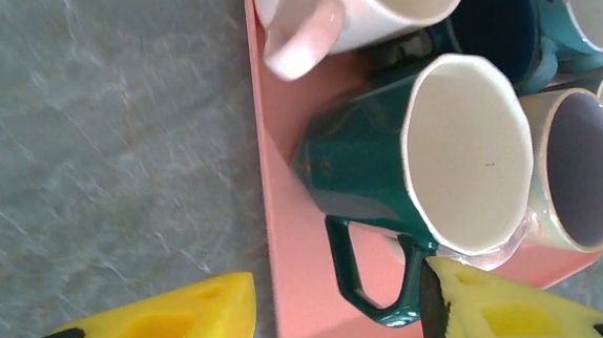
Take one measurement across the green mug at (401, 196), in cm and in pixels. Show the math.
Physical size ≈ 10.8 cm
Edge pixels: (326, 225), (532, 148)
Size in pixels = √((532 - 326)² + (225 - 148)²) = 220 px
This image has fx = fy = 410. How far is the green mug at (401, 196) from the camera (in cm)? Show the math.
Depth = focal length × physical size / size in pixels = 410 × 10.8 / 220 = 20.1 cm
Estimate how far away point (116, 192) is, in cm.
19.9
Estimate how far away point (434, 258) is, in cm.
8.5
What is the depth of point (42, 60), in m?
0.188
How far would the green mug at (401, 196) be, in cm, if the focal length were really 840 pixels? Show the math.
Depth = focal length × physical size / size in pixels = 840 × 10.8 / 220 = 41.2 cm
